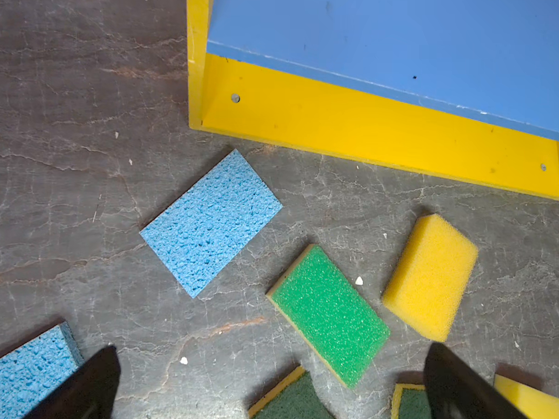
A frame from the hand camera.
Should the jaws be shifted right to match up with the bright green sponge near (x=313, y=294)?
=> yes
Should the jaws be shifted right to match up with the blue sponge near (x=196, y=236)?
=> no
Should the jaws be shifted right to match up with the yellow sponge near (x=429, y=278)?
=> yes
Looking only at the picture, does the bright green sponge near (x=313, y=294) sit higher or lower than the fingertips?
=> higher
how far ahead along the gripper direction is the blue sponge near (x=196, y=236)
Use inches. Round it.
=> 7
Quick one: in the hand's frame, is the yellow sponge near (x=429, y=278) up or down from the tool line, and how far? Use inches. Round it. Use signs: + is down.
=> 6
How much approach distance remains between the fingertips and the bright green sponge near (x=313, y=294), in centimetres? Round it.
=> 16
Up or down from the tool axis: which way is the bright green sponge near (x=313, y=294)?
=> down
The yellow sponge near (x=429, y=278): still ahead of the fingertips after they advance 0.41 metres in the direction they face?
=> no
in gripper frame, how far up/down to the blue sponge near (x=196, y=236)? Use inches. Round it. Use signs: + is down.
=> 3
